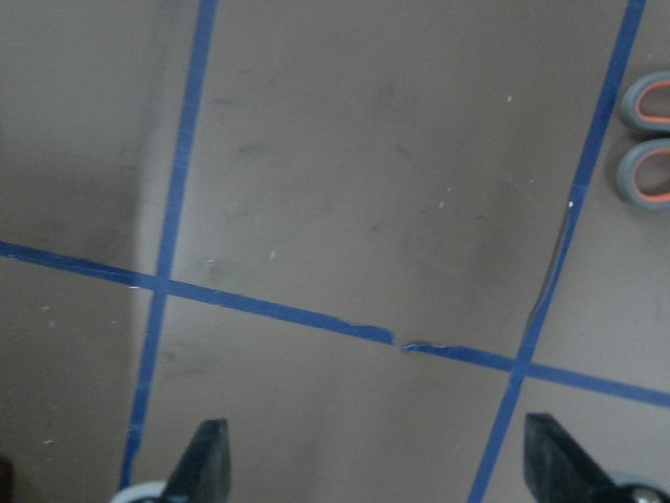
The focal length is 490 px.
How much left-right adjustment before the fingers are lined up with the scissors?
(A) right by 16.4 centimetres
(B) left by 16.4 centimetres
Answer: A
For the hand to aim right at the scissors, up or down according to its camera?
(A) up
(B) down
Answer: A
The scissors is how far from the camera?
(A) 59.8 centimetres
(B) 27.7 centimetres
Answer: B
